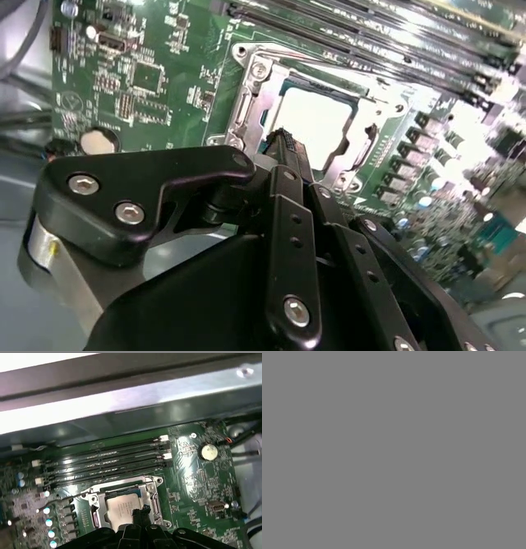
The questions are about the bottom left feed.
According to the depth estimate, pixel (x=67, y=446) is 194 millimetres from the camera.
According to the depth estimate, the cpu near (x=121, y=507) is 192 millimetres from the camera.
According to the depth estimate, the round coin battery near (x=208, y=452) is 197 millimetres from the camera.
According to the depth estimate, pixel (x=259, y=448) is 221 millimetres from the camera.
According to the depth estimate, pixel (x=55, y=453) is 199 millimetres from the camera.
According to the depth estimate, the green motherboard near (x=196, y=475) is 203 millimetres from the camera.
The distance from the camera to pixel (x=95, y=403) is 51 millimetres.
